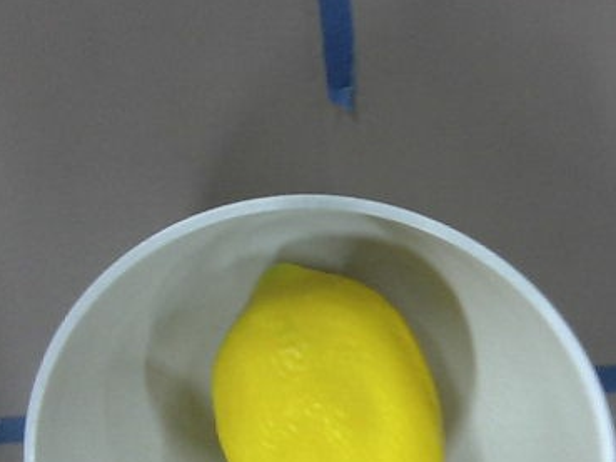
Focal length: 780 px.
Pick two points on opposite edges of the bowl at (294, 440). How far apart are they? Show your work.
Actual span ≈ 14.7 cm
Endpoints: (25, 440), (613, 440)
Apparent span = 613 - 25 = 588 px
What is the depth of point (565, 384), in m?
0.20
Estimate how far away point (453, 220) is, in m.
0.25
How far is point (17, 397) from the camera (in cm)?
27.4
